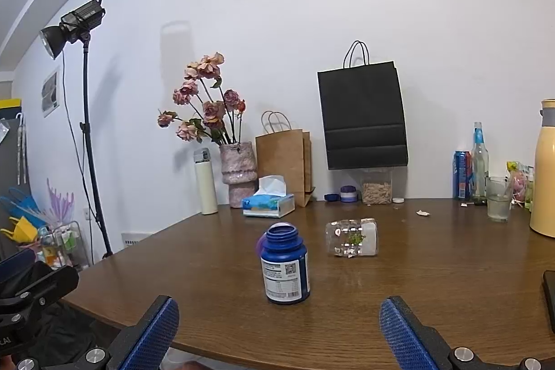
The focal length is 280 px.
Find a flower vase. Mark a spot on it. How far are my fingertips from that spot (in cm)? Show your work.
Where the fingertips would meet: pixel (282, 297), depth ≈ 12.9 cm
Flower vase: pixel (239, 175), depth ≈ 99.1 cm
Ahead = object depth - fingertip depth = 99.1 - 12.9 = 86.2 cm
Right of the fingertips ≈ -14.7 cm
Down from the fingertips ≈ -20.2 cm
Distance = √(ahead² + right² + down²) = √(86.2² + (-14.7)² + (-20.2)²) = 89.7 cm
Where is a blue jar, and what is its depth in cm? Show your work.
Position in the image: (284, 268)
Edge pixels: (281, 222), (287, 304)
Span in pixels = √((287 - 281)² + (304 - 222)²) = 82 px
Physical span ≈ 11.3 cm
Distance = focal length · physical span / span in pixels = 280 · 11.3 / 82 = 38.6 cm
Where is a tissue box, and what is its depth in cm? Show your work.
Position in the image: (260, 205)
Edge pixels: (242, 206), (294, 205)
Span in pixels = √((294 - 242)² + (206 - 205)²) = 52 px
Physical span ≈ 16.7 cm
Distance = focal length · physical span / span in pixels = 280 · 16.7 / 52 = 89.9 cm
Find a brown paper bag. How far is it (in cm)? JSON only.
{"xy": [282, 152], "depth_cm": 95.5}
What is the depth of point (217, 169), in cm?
113.2
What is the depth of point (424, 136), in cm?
83.2
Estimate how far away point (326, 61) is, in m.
0.870
